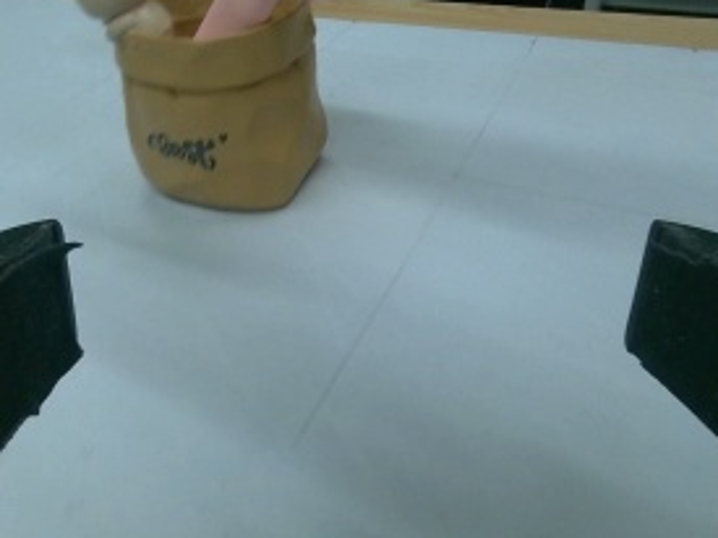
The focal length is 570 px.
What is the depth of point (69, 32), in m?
0.444
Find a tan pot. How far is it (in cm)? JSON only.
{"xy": [223, 105], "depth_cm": 20.5}
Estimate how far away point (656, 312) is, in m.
0.082
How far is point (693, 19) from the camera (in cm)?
36.8
